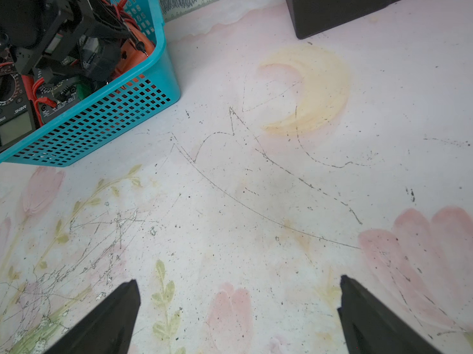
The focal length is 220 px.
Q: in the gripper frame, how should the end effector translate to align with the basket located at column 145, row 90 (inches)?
5.5 inches left and 1.6 inches up, roughly.
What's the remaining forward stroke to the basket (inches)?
Something like 11.1 inches.
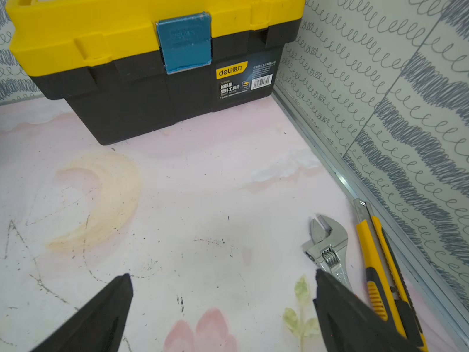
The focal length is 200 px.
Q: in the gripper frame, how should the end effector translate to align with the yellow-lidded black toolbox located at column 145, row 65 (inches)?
3.7 inches left and 3.5 inches up, roughly.
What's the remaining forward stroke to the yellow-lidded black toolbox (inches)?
Something like 8.3 inches.
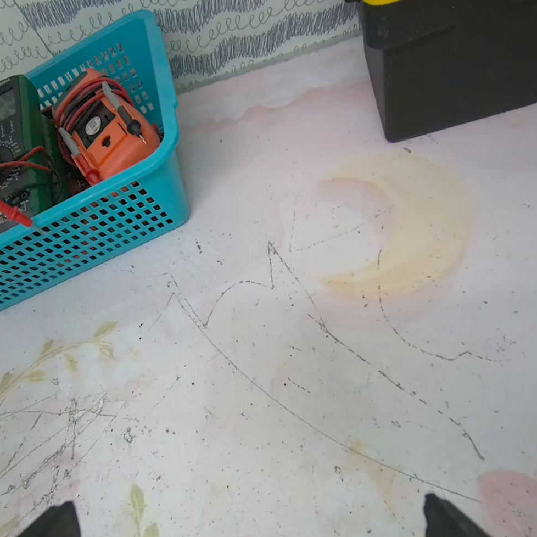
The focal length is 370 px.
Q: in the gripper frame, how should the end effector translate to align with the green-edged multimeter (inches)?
9.7 inches left and 3.1 inches up, roughly.
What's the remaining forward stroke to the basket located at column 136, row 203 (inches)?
Something like 11.6 inches.
